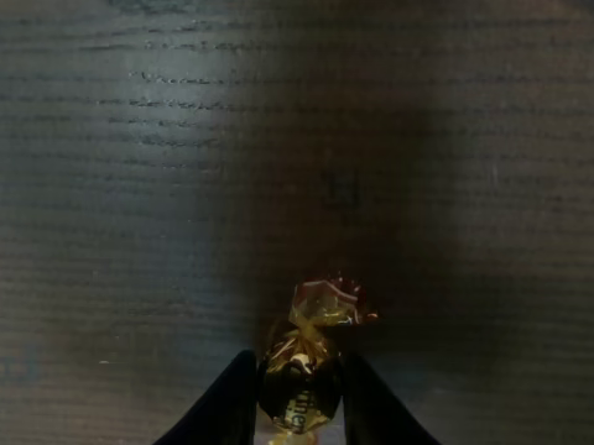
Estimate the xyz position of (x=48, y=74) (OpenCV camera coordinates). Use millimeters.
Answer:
(-54, -32, 88)

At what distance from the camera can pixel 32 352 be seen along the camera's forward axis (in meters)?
0.11

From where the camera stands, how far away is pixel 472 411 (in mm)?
110

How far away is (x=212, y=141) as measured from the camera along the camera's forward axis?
91 millimetres

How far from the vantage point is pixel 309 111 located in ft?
0.29

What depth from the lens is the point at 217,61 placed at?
0.09 metres

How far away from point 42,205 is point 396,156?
0.08m

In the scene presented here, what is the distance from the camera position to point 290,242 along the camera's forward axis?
97mm

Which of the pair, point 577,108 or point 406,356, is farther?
point 406,356

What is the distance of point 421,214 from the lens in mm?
93

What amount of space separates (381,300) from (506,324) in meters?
0.03

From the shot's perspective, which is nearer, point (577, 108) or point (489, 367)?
point (577, 108)

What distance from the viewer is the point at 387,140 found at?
0.09 metres

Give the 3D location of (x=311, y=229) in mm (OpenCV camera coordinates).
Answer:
(3, 2, 96)

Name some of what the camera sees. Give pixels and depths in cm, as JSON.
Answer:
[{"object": "gold-foil wrapped candy", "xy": [306, 356], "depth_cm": 8.5}, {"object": "dark wood-grain table", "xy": [61, 186], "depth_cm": 9.6}]

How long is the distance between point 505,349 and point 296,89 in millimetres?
83

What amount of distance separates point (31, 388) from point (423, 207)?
11.8cm
